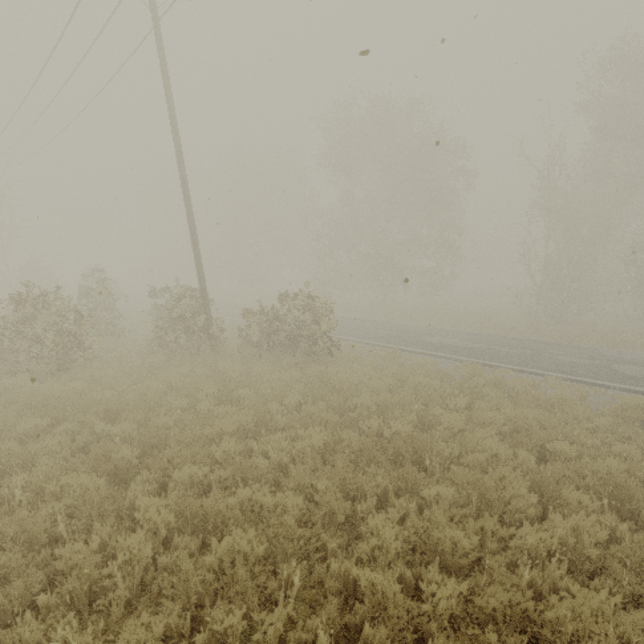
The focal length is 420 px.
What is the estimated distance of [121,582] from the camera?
4.48m

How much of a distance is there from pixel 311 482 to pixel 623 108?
30705mm

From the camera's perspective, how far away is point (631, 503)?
6.00 meters

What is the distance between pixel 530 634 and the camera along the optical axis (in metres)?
3.98

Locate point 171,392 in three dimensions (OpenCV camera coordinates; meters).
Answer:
(-4.31, 2.05, 12.08)

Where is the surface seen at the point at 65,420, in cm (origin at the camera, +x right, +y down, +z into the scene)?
(-586, 227, 957)

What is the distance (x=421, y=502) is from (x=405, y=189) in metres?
27.3

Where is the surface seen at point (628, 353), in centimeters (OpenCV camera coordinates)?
(1274, 137, 1759)

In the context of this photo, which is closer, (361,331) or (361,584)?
(361,584)

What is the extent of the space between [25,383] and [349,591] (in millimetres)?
11170

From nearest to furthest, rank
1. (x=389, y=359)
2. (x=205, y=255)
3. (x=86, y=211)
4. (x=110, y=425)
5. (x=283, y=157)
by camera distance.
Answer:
1. (x=110, y=425)
2. (x=389, y=359)
3. (x=283, y=157)
4. (x=205, y=255)
5. (x=86, y=211)

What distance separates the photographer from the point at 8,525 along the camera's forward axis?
5.36m

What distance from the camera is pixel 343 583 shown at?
4724mm

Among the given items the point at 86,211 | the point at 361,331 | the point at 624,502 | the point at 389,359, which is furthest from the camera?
the point at 86,211

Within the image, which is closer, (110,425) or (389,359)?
(110,425)

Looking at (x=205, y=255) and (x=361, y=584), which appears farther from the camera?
(x=205, y=255)

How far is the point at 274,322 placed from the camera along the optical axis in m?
16.4

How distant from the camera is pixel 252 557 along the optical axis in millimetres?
4702

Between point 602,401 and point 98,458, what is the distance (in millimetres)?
12500
